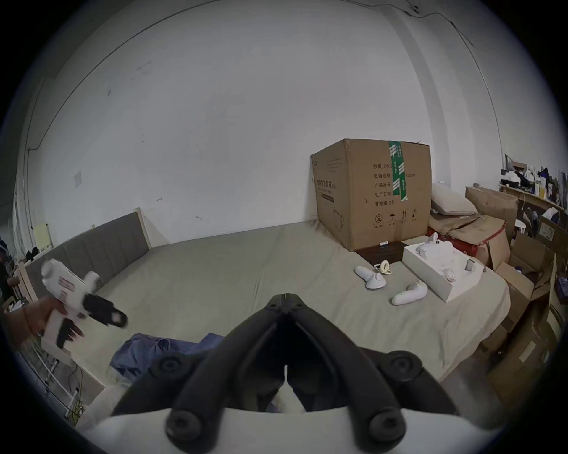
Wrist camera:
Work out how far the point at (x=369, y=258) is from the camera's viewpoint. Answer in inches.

Roughly 25.4 in.

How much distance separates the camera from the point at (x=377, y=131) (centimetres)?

Approximately 113.3 cm.

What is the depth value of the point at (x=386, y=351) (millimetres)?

258 mm, roughly.

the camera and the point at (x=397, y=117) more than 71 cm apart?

yes

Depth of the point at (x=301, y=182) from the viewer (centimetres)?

Depth: 122.9 cm.

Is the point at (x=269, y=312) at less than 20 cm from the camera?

yes

